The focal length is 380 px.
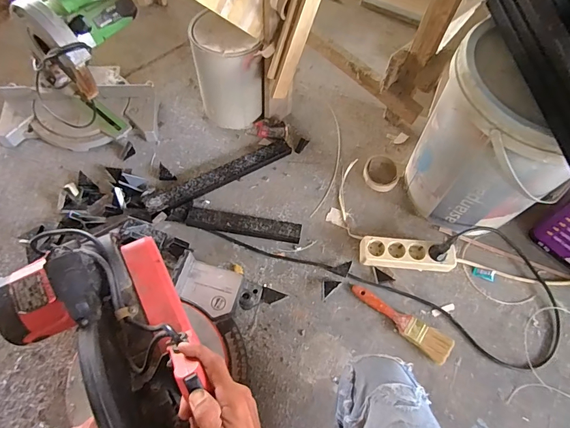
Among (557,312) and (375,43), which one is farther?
(375,43)

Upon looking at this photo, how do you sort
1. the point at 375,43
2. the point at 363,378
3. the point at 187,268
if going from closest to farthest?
the point at 363,378
the point at 187,268
the point at 375,43

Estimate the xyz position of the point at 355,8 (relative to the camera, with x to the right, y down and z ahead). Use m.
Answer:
(0.222, -0.646, 1.206)

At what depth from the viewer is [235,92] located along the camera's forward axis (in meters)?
0.88

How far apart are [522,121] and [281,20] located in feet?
1.49

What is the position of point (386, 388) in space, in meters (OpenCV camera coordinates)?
(0.145, 0.249, 0.547)

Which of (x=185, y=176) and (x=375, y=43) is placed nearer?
(x=185, y=176)

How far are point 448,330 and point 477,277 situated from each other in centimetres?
14.4

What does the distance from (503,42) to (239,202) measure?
59.5 cm

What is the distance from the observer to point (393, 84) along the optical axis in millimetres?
922

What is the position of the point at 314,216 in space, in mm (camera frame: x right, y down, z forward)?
(69, 6, 891)

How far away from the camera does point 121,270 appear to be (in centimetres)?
55.0

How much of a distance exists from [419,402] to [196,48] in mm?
770

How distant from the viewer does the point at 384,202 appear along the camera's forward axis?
0.91 meters

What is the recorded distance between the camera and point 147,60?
107.2cm

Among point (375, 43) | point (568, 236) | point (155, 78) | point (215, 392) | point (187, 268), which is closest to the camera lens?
point (215, 392)

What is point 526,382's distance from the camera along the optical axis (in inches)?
29.22

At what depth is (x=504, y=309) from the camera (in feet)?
2.67

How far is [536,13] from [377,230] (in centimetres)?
48.0

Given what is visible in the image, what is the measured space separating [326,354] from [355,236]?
0.875 feet

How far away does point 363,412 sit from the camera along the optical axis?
1.752 ft

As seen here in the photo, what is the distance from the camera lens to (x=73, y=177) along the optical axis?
0.89 metres

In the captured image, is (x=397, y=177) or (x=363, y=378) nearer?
(x=363, y=378)
